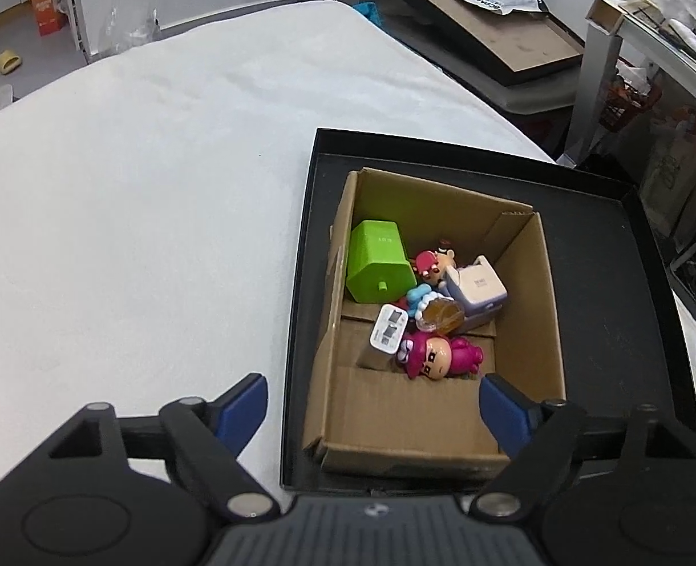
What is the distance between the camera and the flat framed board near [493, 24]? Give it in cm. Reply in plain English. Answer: The camera is separated from the flat framed board near [493, 24] by 71.4 centimeters.
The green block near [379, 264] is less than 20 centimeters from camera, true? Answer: No.
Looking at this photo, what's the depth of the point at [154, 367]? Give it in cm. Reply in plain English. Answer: From the lens, the point at [154, 367] is about 30.8 centimeters away.
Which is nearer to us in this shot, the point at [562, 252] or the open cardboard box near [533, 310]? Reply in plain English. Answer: Of the two, the point at [562, 252] and the open cardboard box near [533, 310], the one nearest the camera is the open cardboard box near [533, 310].
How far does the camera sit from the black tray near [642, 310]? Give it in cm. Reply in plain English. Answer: Relative to the camera, the black tray near [642, 310] sits at a depth of 39.8 centimeters.
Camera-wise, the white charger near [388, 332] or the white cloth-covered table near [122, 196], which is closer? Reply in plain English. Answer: Of the white charger near [388, 332] and the white cloth-covered table near [122, 196], the camera is closer to the white charger.
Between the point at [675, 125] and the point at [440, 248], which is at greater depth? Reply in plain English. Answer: Given the point at [675, 125] and the point at [440, 248], the farther one from the lens is the point at [675, 125].
